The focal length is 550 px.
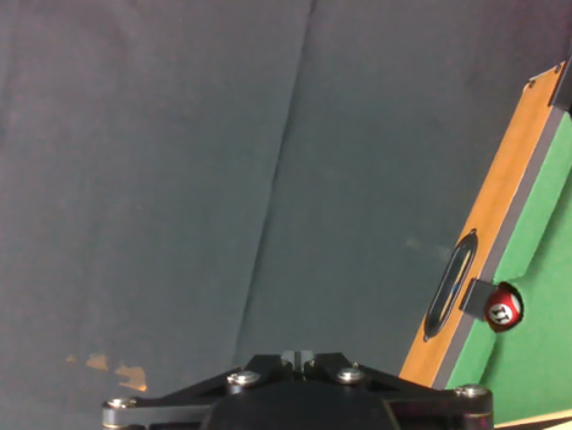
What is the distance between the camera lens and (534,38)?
435 millimetres

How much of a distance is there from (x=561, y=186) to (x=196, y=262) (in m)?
0.264

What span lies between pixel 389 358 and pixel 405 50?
0.791ft

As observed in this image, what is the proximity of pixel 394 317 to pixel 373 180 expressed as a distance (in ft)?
0.352

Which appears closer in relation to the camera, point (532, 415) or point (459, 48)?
point (532, 415)

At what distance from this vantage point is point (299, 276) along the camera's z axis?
0.425 m

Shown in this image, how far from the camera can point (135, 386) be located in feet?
1.378

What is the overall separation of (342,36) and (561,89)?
0.167 m

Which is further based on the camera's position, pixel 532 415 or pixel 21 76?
pixel 21 76

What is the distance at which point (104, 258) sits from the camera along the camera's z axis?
42.4 centimetres

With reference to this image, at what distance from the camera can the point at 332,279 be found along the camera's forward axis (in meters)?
0.425

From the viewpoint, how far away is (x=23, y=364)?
1.377 feet

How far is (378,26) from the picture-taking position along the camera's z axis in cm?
43.3

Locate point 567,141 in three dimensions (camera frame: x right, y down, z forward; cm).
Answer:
(18.7, -4.9, 36.0)

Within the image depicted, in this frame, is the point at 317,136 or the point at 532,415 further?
the point at 317,136

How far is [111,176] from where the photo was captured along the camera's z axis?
42.6 centimetres

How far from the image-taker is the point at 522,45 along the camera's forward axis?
1.426 ft

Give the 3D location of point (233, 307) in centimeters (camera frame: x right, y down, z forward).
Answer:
(-4.0, 7.0, 42.3)

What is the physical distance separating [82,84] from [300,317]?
243 mm

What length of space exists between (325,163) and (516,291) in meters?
0.167

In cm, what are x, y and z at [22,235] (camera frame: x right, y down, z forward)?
(-19.7, 1.5, 42.3)
